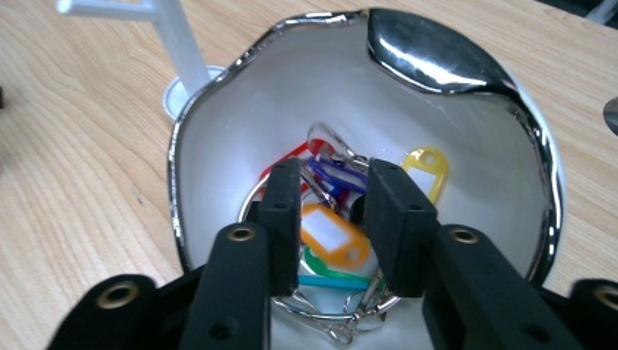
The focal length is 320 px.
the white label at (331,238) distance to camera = 0.145 m
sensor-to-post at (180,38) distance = 0.183 m
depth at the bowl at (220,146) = 0.143 m
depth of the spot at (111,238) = 0.195 m
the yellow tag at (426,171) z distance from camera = 0.151 m
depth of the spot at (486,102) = 0.092 m
